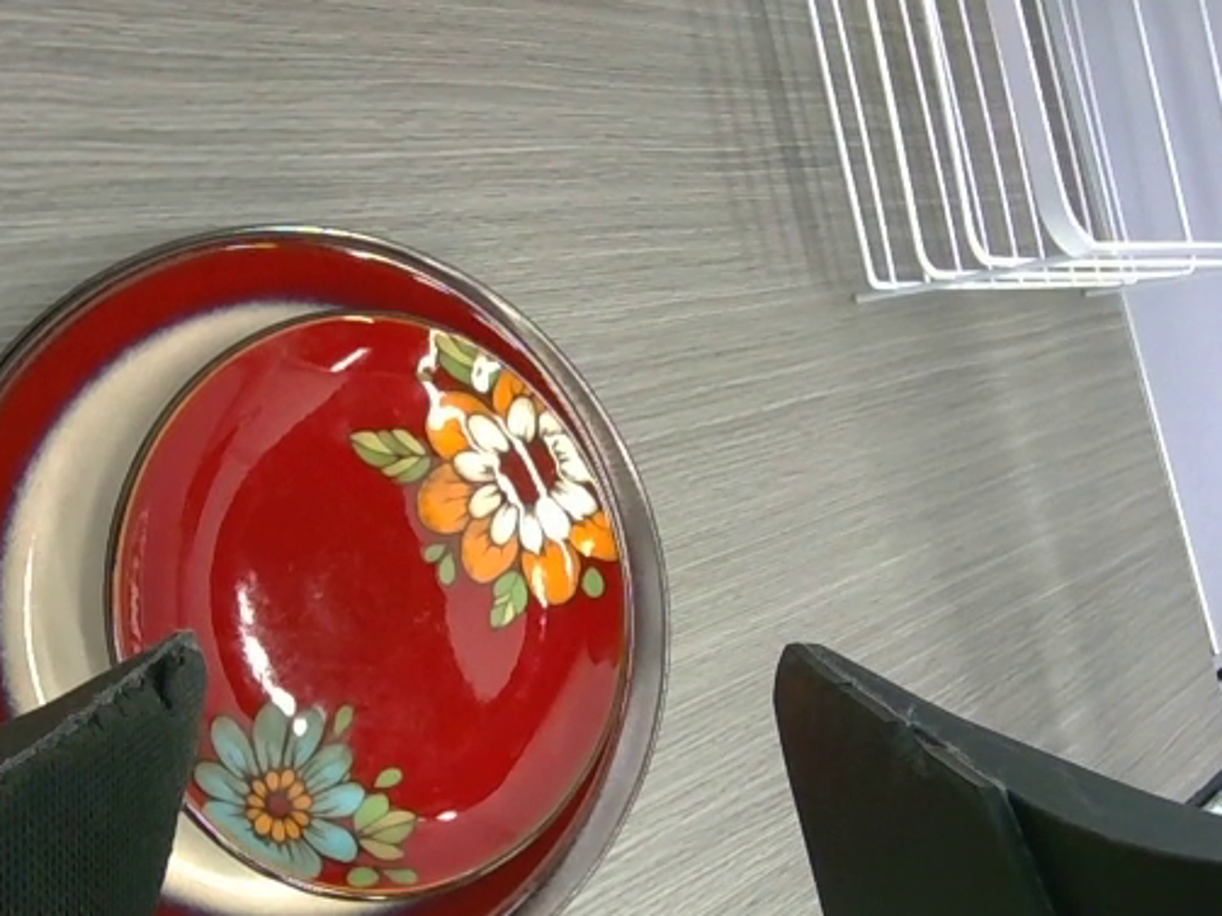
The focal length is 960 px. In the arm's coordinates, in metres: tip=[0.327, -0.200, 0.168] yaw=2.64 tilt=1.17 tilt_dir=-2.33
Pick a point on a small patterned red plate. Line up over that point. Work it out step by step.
Small patterned red plate: pixel (363, 511)
Where the gripper would land: (273, 696)
Error right in the image ~ 0.023 m
Error up in the image ~ 0.052 m
Image right, in the arm's axes = (cos(yaw), sin(yaw)) = (cos(2.64), sin(2.64)) = (-0.877, 0.481)
Image up, in the arm's axes = (-sin(yaw), cos(yaw)) = (-0.481, -0.877)
Move = error right * image right + error up * image up = 0.023 * (-0.877, 0.481) + 0.052 * (-0.481, -0.877) = (-0.045, -0.035) m
Target = tip + move = (0.327, -0.200) + (-0.045, -0.035) = (0.282, -0.235) m
Length of the move = sqrt((-0.045)**2 + (-0.035)**2) = 0.057 m
Lined up to begin with (within 0.02 m)? 0.057 >= 0.02, so no
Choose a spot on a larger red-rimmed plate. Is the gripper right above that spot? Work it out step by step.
Larger red-rimmed plate: pixel (57, 426)
Where the gripper would land: (273, 696)
Error right in the image ~ -0.056 m
Error up in the image ~ 0.061 m
Image right, in the arm's axes = (cos(yaw), sin(yaw)) = (cos(2.64), sin(2.64)) = (-0.877, 0.481)
Image up, in the arm's axes = (-sin(yaw), cos(yaw)) = (-0.481, -0.877)
Move = error right * image right + error up * image up = -0.056 * (-0.877, 0.481) + 0.061 * (-0.481, -0.877) = (0.020, -0.080) m
Target = tip + move = (0.327, -0.200) + (0.020, -0.080) = (0.347, -0.280) m
Length of the move = sqrt(0.020**2 + (-0.080)**2) = 0.082 m
Lined up (within 0.02 m)? 0.082 >= 0.02, so no
